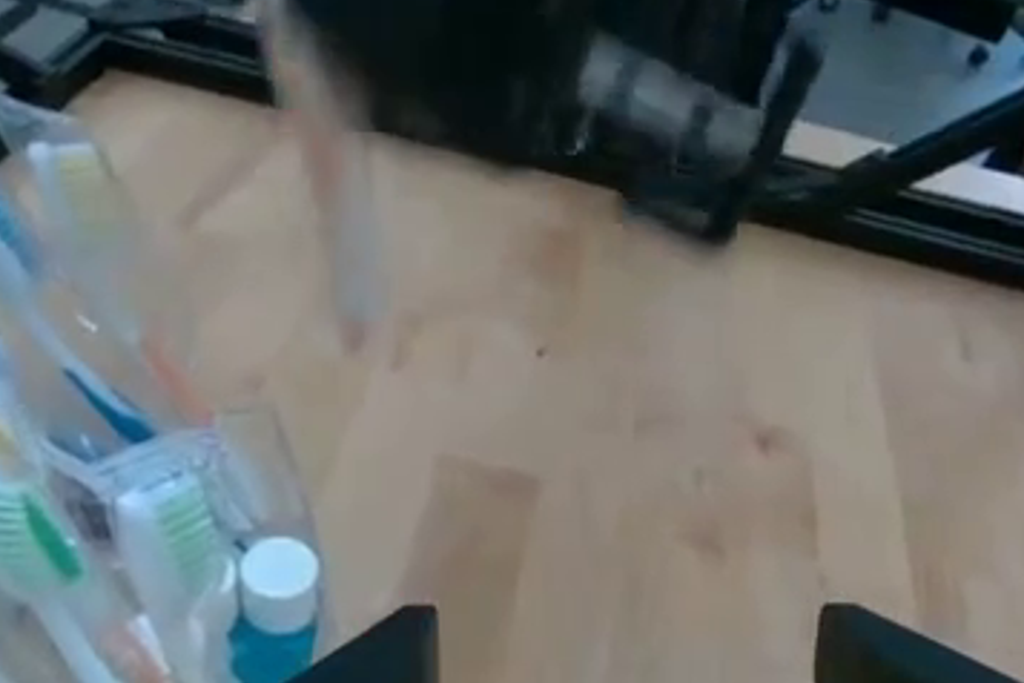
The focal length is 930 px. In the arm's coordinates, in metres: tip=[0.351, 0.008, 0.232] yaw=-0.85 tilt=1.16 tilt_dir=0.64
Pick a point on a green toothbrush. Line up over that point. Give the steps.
Green toothbrush: pixel (30, 552)
Where the gripper would land: below the picture
Error right in the picture ≈ -0.099 m
Error up in the picture ≈ 0.054 m
Picture right, in the arm's axes = (cos(yaw), sin(yaw)) = (cos(-0.85), sin(-0.85)) = (0.660, -0.751)
Picture up, in the arm's axes = (-sin(yaw), cos(yaw)) = (0.751, 0.660)
Move = error right * picture right + error up * picture up = -0.099 * (0.660, -0.751) + 0.054 * (0.751, 0.660) = (-0.025, 0.110) m
New position = tip + move = (0.351, 0.008) + (-0.025, 0.110) = (0.326, 0.118) m
Length of the move = sqrt((-0.025)^2 + 0.110^2) = 0.113 m
Already lined up (within 0.02 m)? 0.113 >= 0.02, so no
